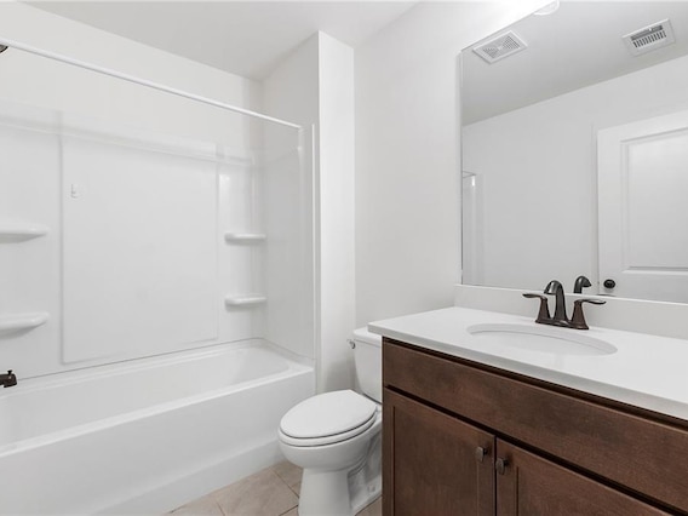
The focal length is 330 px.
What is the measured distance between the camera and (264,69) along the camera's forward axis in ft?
7.86

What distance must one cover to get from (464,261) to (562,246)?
402 millimetres

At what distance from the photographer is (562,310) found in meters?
1.12

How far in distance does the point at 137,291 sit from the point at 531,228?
2169 mm

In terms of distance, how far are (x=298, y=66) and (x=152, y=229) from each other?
1405mm

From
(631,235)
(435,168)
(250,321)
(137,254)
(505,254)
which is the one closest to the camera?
(631,235)

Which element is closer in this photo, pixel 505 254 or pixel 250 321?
pixel 505 254

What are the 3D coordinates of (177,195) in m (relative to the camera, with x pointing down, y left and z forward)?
(-0.41, 1.10, 2.21)

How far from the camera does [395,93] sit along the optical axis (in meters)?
1.85

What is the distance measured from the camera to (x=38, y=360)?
1762mm

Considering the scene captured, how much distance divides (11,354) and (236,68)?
7.11ft

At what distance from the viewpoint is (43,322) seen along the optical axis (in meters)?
1.75

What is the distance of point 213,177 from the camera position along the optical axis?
7.71ft

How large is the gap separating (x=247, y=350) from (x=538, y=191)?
6.71ft

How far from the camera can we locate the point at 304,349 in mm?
2094

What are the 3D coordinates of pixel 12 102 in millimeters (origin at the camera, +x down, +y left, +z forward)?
(-786, 1673, 1693)

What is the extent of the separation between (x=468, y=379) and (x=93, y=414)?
6.54 feet

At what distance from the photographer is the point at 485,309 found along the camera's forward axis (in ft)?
4.67

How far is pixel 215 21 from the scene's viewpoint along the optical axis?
6.21 feet

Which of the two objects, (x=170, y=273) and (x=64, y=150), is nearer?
(x=64, y=150)

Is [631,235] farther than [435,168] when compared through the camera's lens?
No

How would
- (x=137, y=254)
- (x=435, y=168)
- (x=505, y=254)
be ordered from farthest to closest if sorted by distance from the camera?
(x=137, y=254) → (x=435, y=168) → (x=505, y=254)

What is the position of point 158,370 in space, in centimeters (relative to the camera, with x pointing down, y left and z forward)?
(69, 114, 205)
